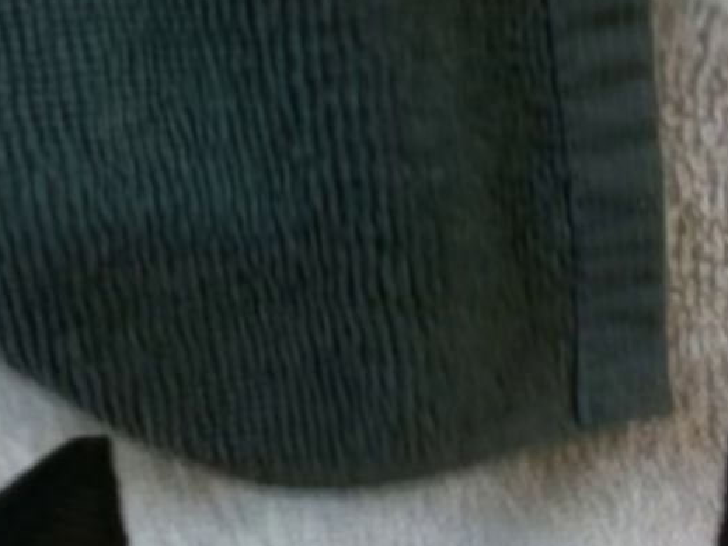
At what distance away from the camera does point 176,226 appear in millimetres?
140

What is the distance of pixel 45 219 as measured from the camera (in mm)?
143

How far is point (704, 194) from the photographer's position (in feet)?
0.48

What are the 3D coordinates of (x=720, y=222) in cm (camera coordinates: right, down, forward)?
(6.1, -0.9, 14.7)

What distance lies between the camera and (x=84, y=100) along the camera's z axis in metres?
0.14

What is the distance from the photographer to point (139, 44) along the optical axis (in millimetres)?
138

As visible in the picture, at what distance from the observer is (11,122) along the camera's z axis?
0.14m

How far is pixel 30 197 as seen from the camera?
0.466ft

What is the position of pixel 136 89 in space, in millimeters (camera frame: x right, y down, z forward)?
(-37, -30, 140)

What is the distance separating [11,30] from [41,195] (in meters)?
0.03

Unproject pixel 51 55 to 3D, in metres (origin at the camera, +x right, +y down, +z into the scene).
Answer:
(-0.050, -0.035, 0.138)

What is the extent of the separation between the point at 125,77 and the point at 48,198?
0.077 ft

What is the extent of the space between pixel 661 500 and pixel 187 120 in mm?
117

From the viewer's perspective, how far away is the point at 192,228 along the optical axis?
0.14m

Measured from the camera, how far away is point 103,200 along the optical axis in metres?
0.14
